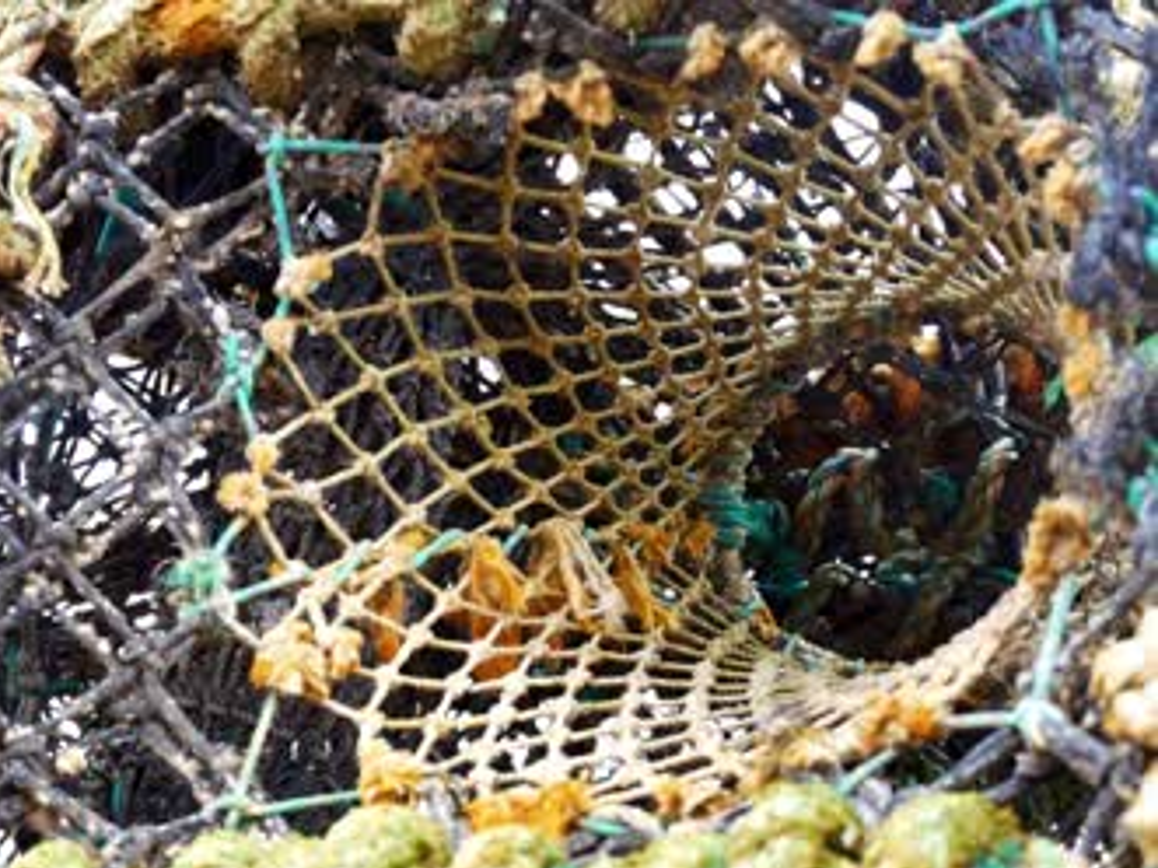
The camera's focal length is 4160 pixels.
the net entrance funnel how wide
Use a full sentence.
For the net entrance funnel, the width is 0.27 m.
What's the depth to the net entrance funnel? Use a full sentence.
Looking through the camera, the net entrance funnel is about 1.30 m away.
